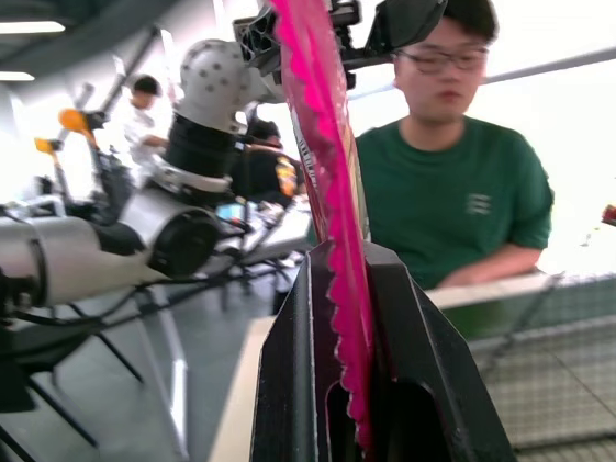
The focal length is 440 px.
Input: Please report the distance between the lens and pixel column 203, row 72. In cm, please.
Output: 33.4 cm from the camera.
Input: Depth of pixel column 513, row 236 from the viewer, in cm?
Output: It's 90.7 cm away.
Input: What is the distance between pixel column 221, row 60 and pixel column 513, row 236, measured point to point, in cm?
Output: It's about 77.2 cm.
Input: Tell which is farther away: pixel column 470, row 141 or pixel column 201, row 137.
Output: Pixel column 470, row 141 sits farther back.
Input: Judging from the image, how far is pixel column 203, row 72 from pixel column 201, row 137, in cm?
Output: About 5.0 cm, straight-line.
